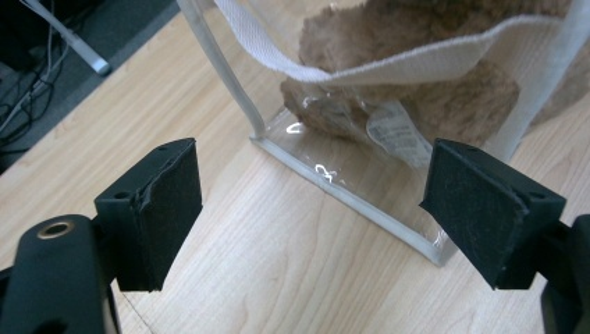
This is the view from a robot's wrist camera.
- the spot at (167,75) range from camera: 37.6 centimeters
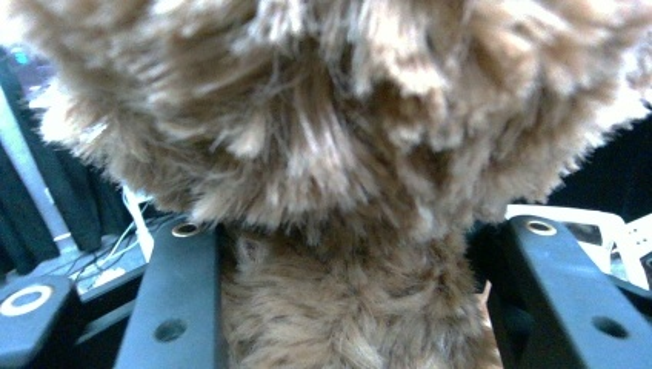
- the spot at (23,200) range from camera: 159.9 centimeters
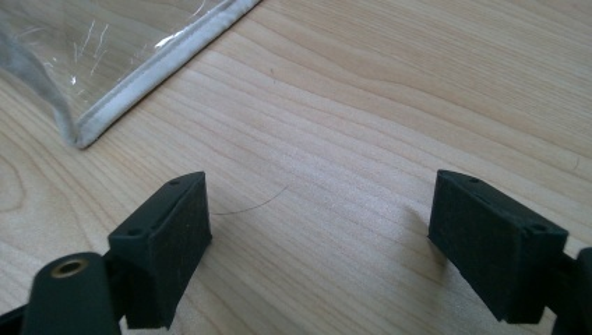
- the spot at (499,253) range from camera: 6.5 centimeters
